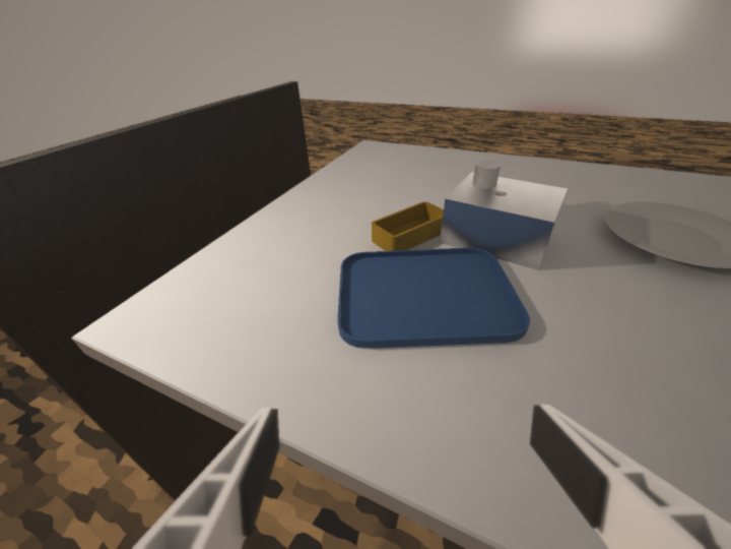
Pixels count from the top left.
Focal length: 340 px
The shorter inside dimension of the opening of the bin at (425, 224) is 4.5 centimeters.
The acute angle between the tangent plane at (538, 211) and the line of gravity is 90°.
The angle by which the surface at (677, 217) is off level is 19°.
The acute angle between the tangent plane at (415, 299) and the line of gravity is 90°.
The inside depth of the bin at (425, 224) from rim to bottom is 2.5 centimeters.
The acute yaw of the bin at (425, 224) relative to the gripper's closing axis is 35°.
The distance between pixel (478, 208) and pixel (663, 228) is 28.8 centimeters.
